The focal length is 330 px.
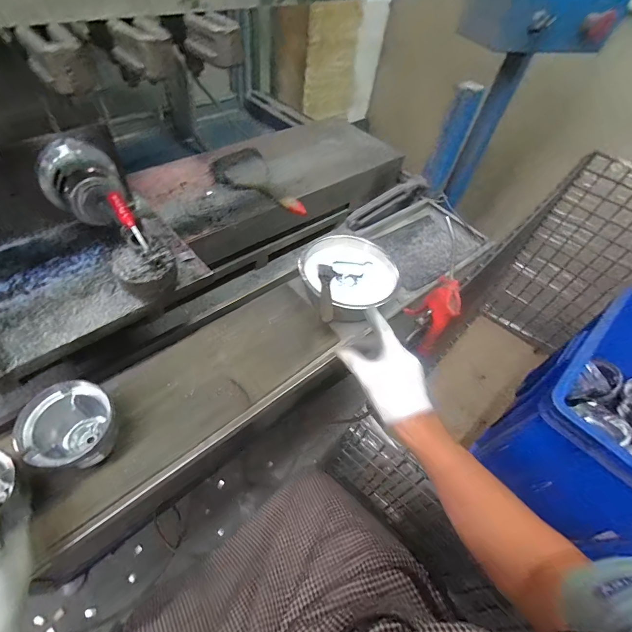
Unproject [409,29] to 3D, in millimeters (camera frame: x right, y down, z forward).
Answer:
(388, -1205, 1498)

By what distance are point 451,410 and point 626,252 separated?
703 millimetres

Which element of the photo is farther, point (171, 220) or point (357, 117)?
point (357, 117)

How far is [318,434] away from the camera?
3.931ft

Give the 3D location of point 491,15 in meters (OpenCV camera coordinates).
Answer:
(0.313, -0.540, 0.651)

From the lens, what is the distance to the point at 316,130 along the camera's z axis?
83.7cm

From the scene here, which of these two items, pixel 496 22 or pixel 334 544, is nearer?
pixel 334 544

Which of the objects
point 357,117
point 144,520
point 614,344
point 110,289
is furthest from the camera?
point 357,117

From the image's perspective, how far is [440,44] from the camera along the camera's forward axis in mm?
1455

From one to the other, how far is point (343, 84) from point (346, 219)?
1222mm

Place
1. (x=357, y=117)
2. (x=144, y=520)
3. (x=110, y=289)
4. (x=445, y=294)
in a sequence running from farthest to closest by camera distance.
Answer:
(x=357, y=117) → (x=144, y=520) → (x=445, y=294) → (x=110, y=289)

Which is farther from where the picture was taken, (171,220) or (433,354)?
(433,354)

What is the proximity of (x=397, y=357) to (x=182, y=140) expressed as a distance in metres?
0.963

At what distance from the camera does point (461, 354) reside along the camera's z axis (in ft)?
4.451

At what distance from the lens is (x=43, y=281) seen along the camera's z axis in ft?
1.276

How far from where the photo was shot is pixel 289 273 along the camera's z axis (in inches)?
24.14

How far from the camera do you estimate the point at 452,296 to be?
0.484 meters

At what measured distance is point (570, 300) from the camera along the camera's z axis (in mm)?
1235

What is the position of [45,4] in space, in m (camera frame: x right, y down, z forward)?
(-0.194, -0.222, 0.236)

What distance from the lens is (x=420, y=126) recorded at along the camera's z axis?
173.3 cm

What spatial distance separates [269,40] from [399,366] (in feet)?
5.195

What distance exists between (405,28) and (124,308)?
1755 mm

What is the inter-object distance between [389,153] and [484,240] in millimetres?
303
